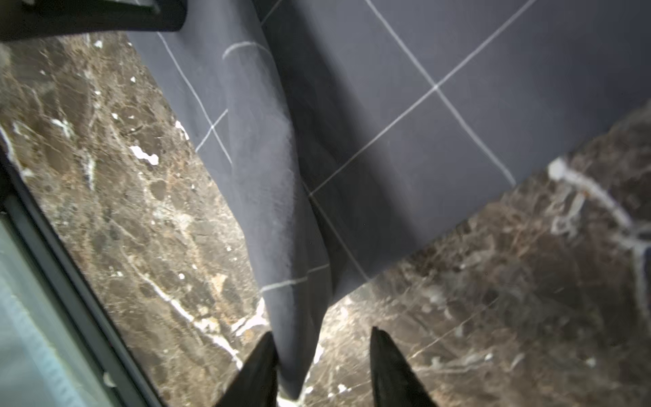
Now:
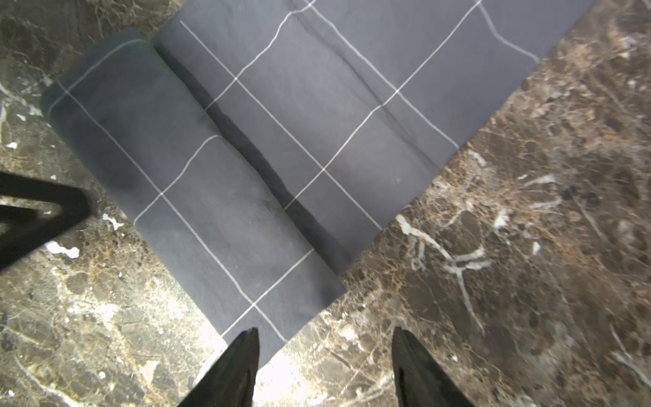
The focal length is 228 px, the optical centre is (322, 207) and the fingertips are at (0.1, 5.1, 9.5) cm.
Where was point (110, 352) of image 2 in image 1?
[186, 258]
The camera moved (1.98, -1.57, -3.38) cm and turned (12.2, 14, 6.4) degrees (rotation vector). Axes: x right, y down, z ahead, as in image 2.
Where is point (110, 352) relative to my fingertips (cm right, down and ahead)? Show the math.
Same point in image 1: (186, 258)
Lens distortion: small, but non-square pixels can throw off triangulation
Depth by eye ≈ 17.5 cm
Right of the camera ≈ -16.3 cm
Down from the camera ≈ 10.4 cm
Offset = (right, down, depth) - fingertips = (-16.3, 10.4, 17.5) - (0.1, 5.1, 9.5) = (-16.4, 5.3, 8.0) cm
Between the fingers? no
